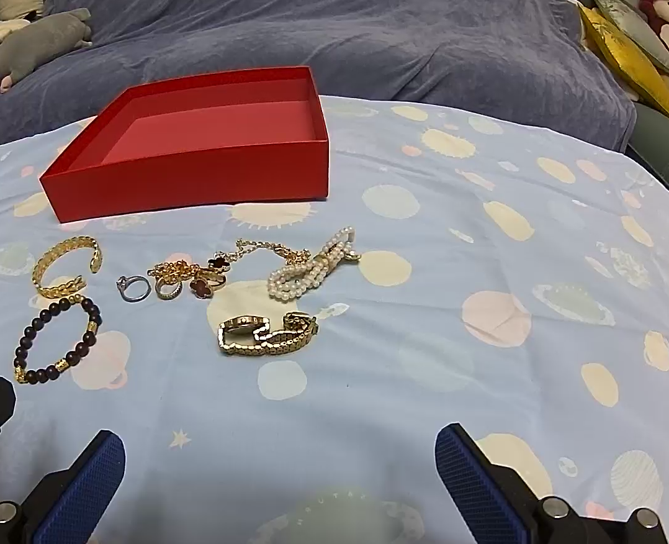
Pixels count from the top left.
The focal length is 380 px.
The point at column 499, row 56 lies at roughly 85.6 centimetres from the camera.
The point at column 242, row 412 lies at roughly 17.0 centimetres from the camera.
The point at column 537, row 469 lies at roughly 15.3 centimetres from the camera.
The point at column 379, row 398 lies at roughly 18.1 centimetres from the camera.
